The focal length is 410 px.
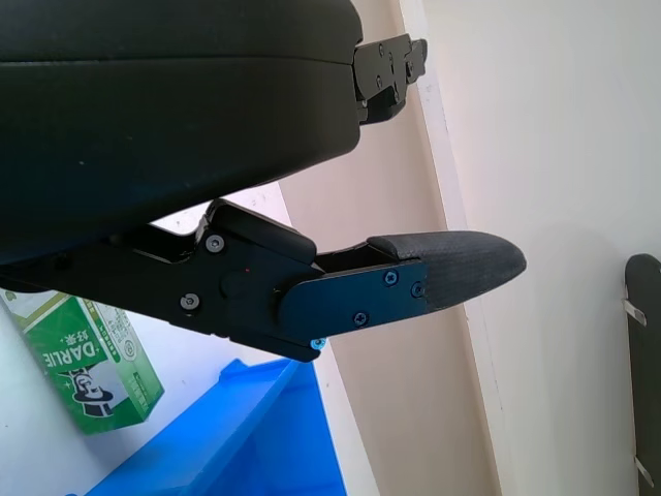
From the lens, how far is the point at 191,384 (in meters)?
0.299

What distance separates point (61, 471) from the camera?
19.8 centimetres

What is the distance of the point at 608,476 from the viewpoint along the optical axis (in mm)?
853

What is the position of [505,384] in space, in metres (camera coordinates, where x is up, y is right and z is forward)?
(-0.275, 0.345, 0.787)

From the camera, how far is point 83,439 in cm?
21.1

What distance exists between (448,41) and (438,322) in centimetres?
45.9

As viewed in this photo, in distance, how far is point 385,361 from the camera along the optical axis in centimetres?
75.8

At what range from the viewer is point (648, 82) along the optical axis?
59.3 centimetres

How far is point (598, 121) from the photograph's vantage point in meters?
0.615

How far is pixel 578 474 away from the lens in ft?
2.811

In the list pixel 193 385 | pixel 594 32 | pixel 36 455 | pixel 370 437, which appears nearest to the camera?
pixel 36 455

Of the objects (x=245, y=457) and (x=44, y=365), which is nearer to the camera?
(x=44, y=365)

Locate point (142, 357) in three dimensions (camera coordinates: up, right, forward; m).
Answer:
(-0.061, -0.102, 0.219)

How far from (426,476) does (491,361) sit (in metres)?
0.319

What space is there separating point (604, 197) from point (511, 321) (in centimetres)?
26.0

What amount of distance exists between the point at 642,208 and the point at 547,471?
0.583 meters

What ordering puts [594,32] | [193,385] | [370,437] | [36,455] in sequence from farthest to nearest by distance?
[370,437], [594,32], [193,385], [36,455]

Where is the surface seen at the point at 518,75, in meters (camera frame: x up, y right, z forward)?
(0.251, 0.284, 0.600)

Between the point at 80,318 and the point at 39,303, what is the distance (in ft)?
0.061

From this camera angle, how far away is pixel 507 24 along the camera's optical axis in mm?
577

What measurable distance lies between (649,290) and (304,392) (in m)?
0.640

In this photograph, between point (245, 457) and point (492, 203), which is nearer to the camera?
point (245, 457)

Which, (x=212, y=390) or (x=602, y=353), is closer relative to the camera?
(x=212, y=390)
